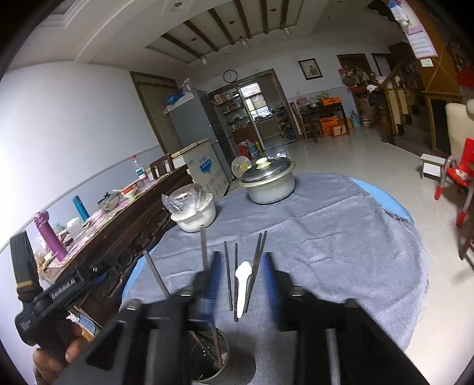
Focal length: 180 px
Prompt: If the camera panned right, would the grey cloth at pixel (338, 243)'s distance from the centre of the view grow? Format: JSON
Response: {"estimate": "no"}

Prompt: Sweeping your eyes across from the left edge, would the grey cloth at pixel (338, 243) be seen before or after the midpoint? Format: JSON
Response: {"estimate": "after"}

